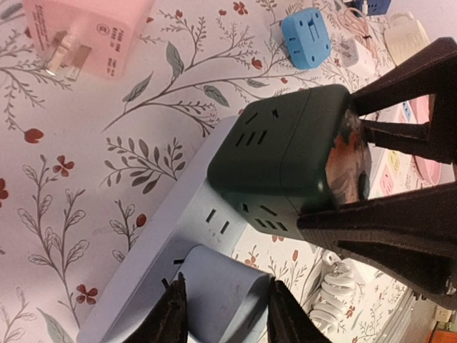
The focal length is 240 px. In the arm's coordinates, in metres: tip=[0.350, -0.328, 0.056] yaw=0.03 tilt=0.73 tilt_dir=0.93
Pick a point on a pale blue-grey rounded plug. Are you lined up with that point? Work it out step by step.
Pale blue-grey rounded plug: pixel (222, 275)
Spot straight below the gripper: (227, 291)
Offset right in the picture ≈ -0.002 m
Offset up in the picture ≈ 0.008 m
Picture right, in the arm's axes = (cos(yaw), sin(yaw)) = (cos(0.03), sin(0.03)) = (1.000, 0.030)
Picture up, in the arm's axes = (-sin(yaw), cos(yaw)) = (-0.030, 1.000)
Move = offset right × picture right + offset up × picture up = -0.002 × (1.000, 0.030) + 0.008 × (-0.030, 1.000) = (-0.002, 0.008) m
Target = tip + move = (0.350, -0.328) + (-0.002, 0.008) = (0.348, -0.320) m
Length of the move = √((-0.002)² + 0.008²) = 0.008 m
Lined up (within 0.02 m)? 0.008 < 0.02, so yes
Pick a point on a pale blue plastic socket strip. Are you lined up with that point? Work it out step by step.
Pale blue plastic socket strip: pixel (160, 244)
Spot straight below the gripper: (227, 291)
Offset right in the picture ≈ -0.021 m
Offset up in the picture ≈ 0.019 m
Picture right, in the arm's axes = (cos(yaw), sin(yaw)) = (cos(0.03), sin(0.03)) = (1.000, 0.030)
Picture up, in the arm's axes = (-sin(yaw), cos(yaw)) = (-0.030, 1.000)
Move = offset right × picture right + offset up × picture up = -0.021 × (1.000, 0.030) + 0.019 × (-0.030, 1.000) = (-0.022, 0.018) m
Target = tip + move = (0.350, -0.328) + (-0.022, 0.018) = (0.328, -0.310) m
Length of the move = √((-0.022)² + 0.018²) = 0.028 m
Lined up (within 0.02 m)? 0.028 ≥ 0.02, so no
